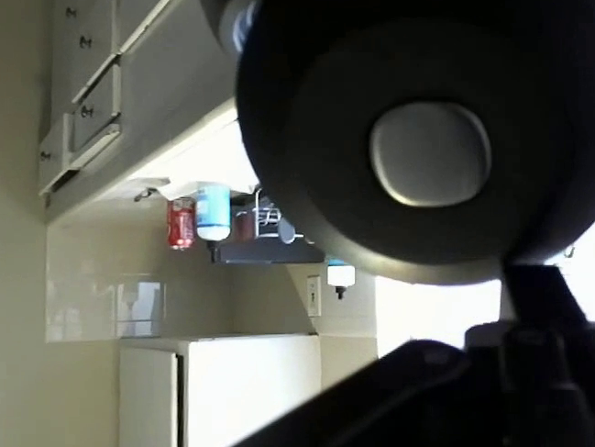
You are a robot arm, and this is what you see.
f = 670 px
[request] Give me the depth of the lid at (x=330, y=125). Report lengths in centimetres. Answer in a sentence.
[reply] The lid at (x=330, y=125) has a depth from the camera of 14.5 cm.
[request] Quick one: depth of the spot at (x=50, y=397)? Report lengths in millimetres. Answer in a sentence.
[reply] From where the picture was taken, the spot at (x=50, y=397) is about 2148 mm away.
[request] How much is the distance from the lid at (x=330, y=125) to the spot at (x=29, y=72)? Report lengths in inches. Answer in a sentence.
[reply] The Euclidean distance from the lid at (x=330, y=125) to the spot at (x=29, y=72) measures 88.8 in.
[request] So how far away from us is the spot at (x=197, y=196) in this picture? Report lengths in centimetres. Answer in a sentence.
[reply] The spot at (x=197, y=196) sits 154.4 cm from the camera.
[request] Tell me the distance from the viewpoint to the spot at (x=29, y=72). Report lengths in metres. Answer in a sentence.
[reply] In this image, the depth of the spot at (x=29, y=72) is roughly 2.209 m.
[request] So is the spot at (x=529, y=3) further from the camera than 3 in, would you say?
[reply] yes
